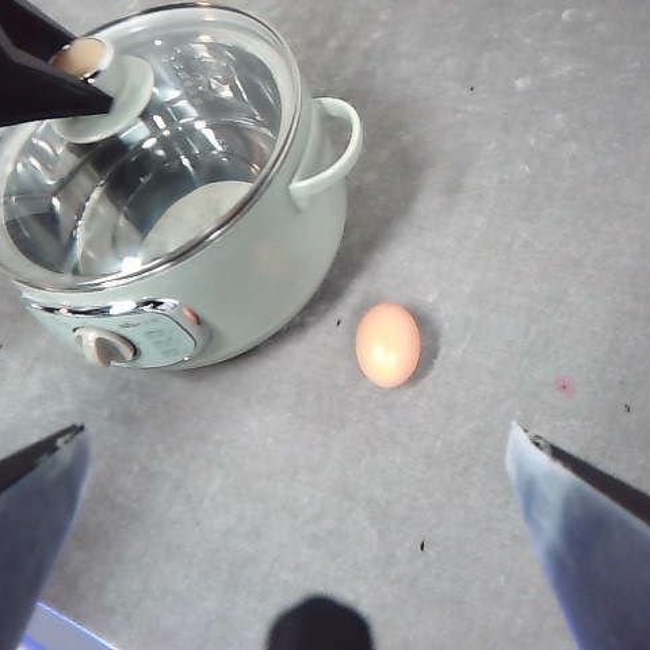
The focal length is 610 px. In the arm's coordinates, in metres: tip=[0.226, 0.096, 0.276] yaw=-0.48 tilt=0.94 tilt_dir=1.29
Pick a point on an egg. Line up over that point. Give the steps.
Egg: pixel (389, 343)
Spot straight below the gripper: (423, 600)
Error right in the image ≈ -0.005 m
Error up in the image ≈ 0.145 m
Image right, in the arm's axes = (cos(yaw), sin(yaw)) = (cos(-0.48), sin(-0.48)) = (0.887, -0.462)
Image up, in the arm's axes = (-sin(yaw), cos(yaw)) = (0.462, 0.887)
Move = error right × image right + error up × image up = -0.005 × (0.887, -0.462) + 0.145 × (0.462, 0.887) = (0.063, 0.131) m
Goal = tip + move = (0.226, 0.096) + (0.063, 0.131) = (0.289, 0.227) m
Length of the move = √(0.063² + 0.131²) = 0.145 m
Lined up already (within 0.02 m)? 0.145 ≥ 0.02, so no
